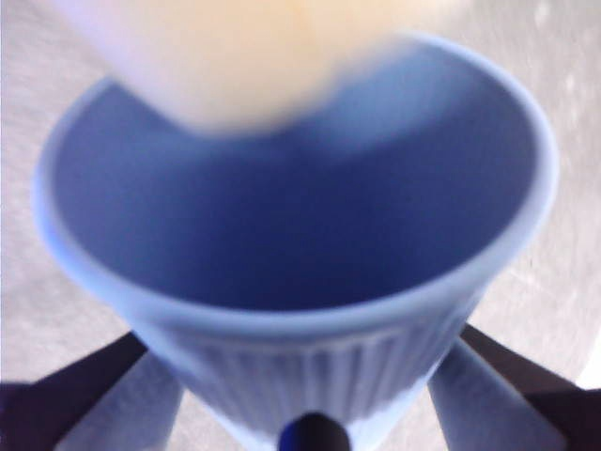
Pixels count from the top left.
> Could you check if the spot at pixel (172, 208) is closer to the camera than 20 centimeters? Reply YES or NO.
YES
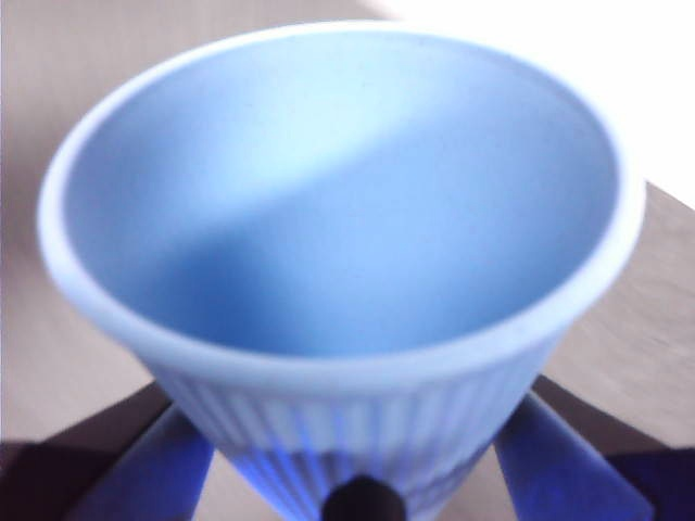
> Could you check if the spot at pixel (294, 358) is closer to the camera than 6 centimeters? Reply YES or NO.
NO
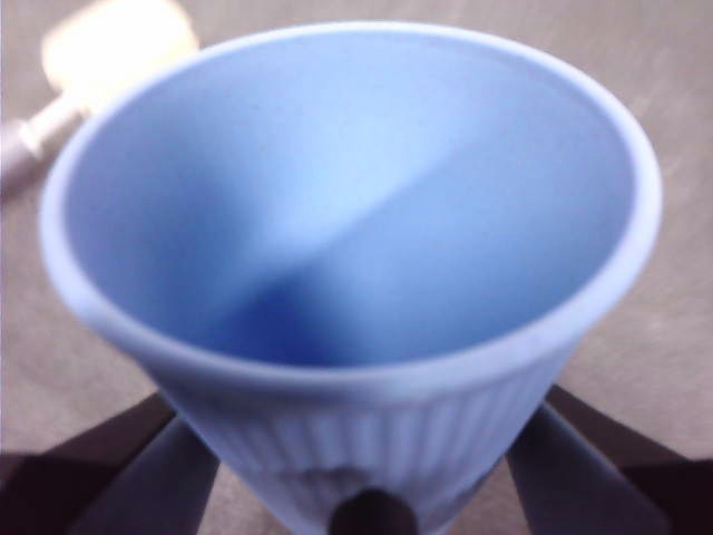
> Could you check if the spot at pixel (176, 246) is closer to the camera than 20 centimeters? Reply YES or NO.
YES
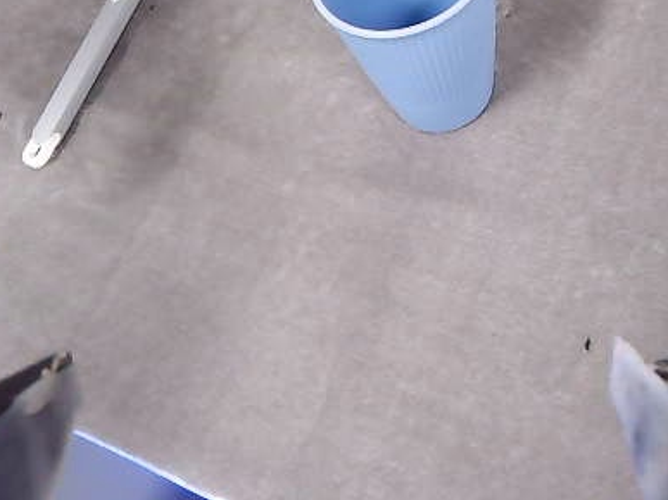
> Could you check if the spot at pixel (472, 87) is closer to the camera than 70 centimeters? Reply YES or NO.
YES
